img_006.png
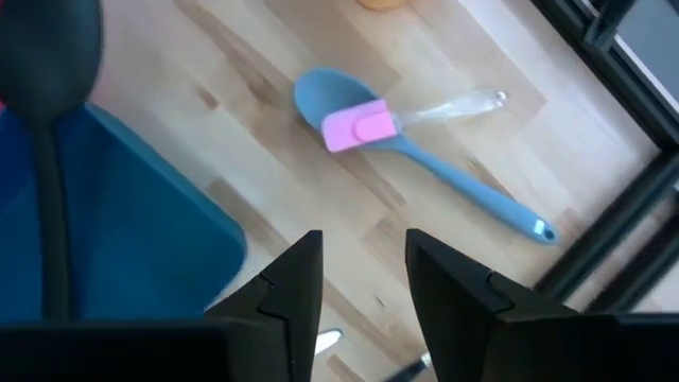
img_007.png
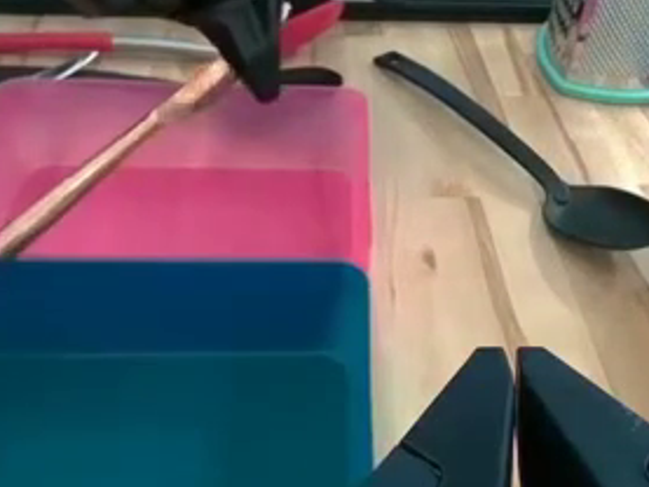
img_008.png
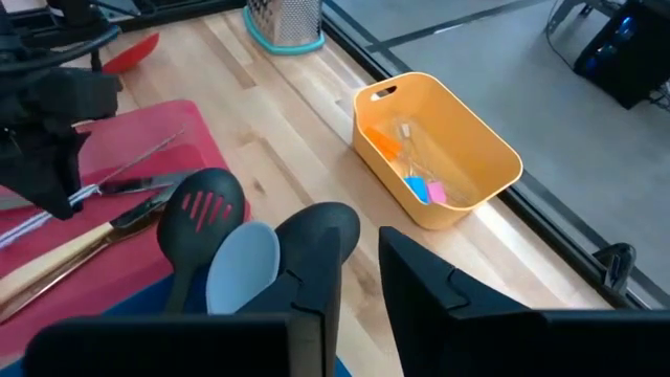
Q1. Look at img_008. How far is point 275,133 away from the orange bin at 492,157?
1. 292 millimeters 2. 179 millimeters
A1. 1

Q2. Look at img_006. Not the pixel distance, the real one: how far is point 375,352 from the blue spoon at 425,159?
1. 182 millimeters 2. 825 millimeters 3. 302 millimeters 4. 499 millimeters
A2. 1

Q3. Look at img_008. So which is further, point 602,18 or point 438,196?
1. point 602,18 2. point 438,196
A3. 1

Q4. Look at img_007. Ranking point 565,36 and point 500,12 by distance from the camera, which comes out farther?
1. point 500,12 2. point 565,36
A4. 1

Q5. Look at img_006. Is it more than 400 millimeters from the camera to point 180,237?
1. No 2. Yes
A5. 1

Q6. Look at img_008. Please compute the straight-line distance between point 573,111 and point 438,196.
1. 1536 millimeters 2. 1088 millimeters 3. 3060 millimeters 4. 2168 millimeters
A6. 4

